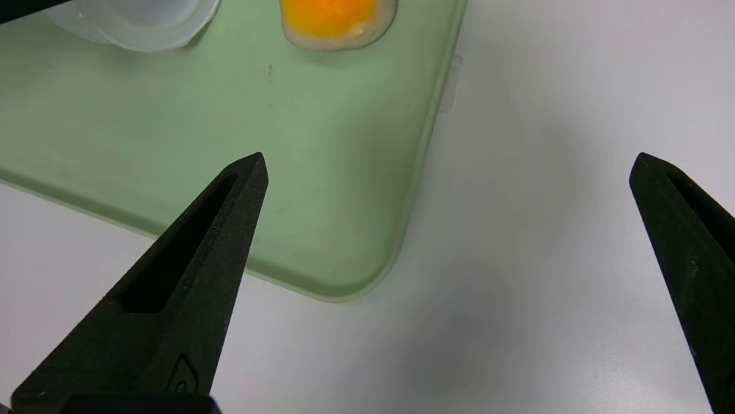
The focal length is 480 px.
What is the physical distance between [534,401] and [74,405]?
0.201 m

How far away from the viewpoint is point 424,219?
24.3 cm

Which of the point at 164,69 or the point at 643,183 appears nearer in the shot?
the point at 643,183

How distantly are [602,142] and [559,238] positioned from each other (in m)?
0.050

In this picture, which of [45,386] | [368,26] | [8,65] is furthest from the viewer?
[8,65]

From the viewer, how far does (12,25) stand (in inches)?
14.57

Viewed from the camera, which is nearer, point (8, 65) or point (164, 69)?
point (164, 69)

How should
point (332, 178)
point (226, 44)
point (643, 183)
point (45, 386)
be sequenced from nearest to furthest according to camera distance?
point (45, 386) < point (643, 183) < point (332, 178) < point (226, 44)

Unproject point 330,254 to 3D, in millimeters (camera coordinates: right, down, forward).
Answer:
(-20, 25, 259)

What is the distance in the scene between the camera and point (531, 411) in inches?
8.48

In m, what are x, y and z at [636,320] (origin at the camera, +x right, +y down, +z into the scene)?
(0.119, 0.050, 0.202)

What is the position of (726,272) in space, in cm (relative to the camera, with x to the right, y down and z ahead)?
(5.9, 1.1, 7.3)

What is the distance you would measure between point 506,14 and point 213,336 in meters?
0.214

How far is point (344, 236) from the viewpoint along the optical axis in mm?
256

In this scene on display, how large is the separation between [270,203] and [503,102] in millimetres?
140

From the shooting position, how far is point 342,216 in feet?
0.846

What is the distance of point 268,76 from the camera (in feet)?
0.928

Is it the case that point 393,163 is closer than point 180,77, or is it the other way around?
point 393,163

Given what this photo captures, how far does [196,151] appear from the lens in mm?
297

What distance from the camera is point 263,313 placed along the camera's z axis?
27.2cm

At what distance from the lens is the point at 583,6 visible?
22.2 cm

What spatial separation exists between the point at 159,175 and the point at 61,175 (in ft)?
0.277

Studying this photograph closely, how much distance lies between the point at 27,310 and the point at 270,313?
18.9 centimetres
